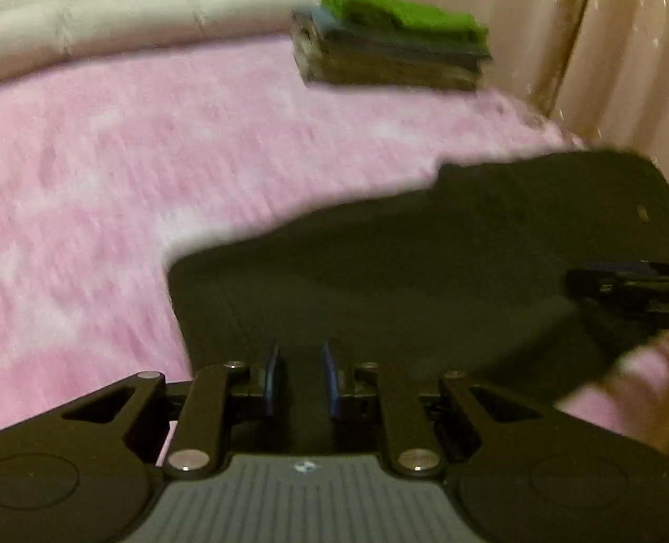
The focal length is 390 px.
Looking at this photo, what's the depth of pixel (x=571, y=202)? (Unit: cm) 31.5
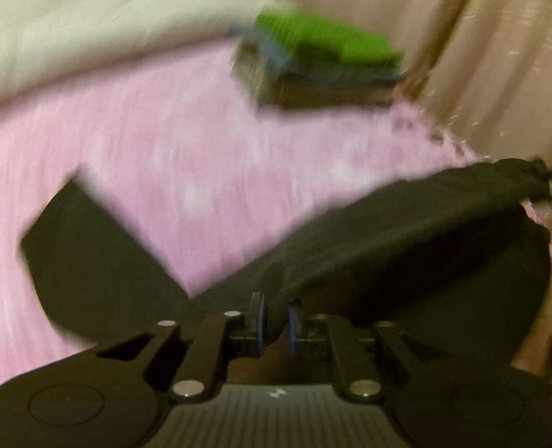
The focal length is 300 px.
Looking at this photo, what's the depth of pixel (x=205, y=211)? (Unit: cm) 35.2
